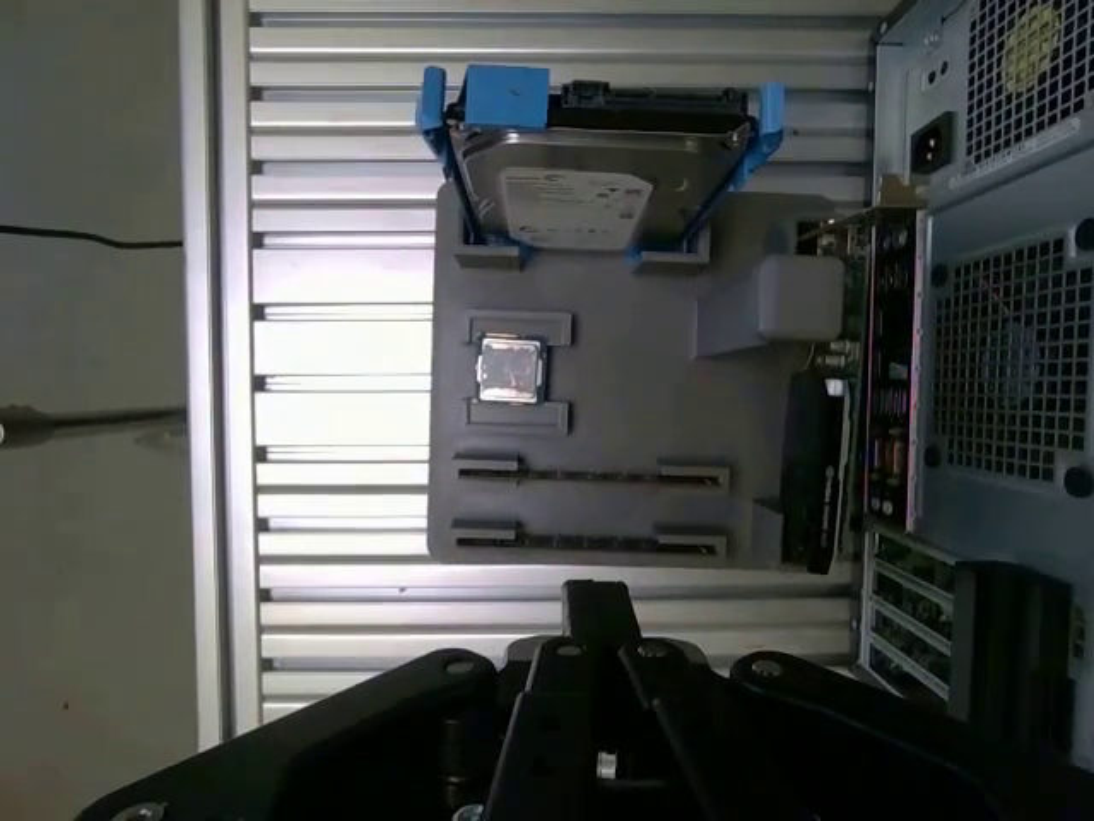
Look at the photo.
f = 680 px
the processor chip aperture needed ... 3.5 centimetres
the ram camera range ... 36.9 centimetres
measured depth of the processor chip ... 35.5 centimetres
